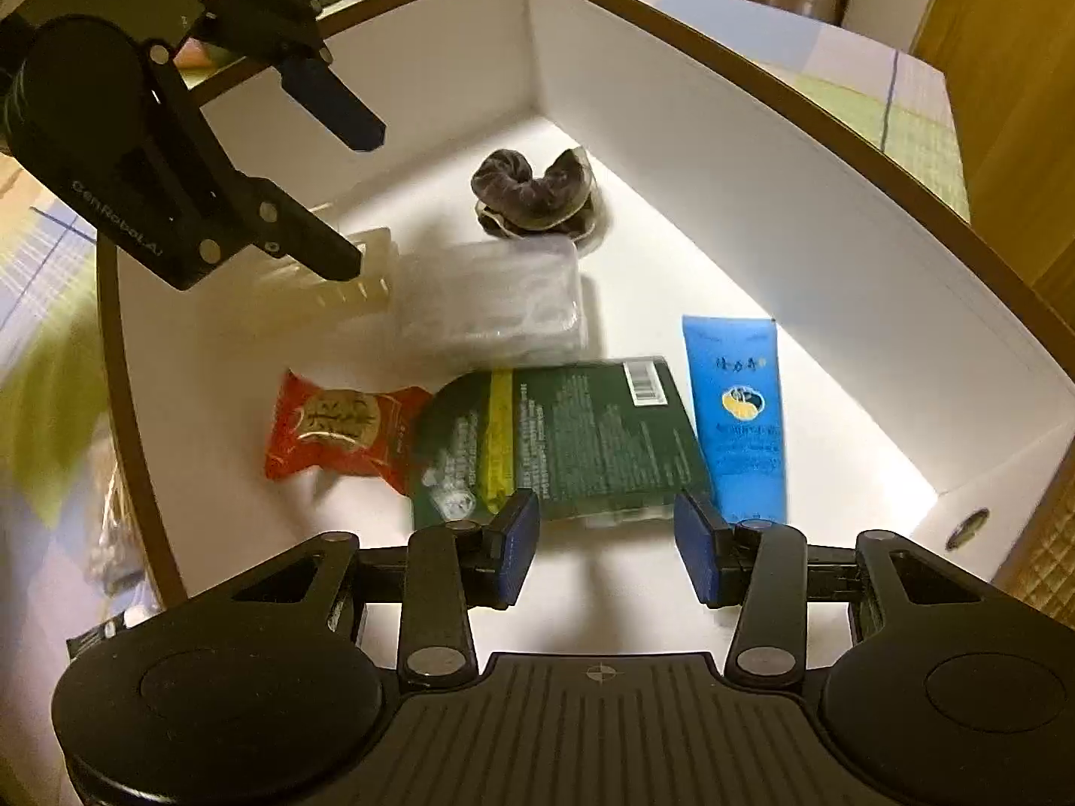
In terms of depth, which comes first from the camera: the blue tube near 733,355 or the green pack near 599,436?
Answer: The green pack.
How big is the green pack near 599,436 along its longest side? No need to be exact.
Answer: 112 mm.
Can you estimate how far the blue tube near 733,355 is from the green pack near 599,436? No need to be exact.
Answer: 77 mm.
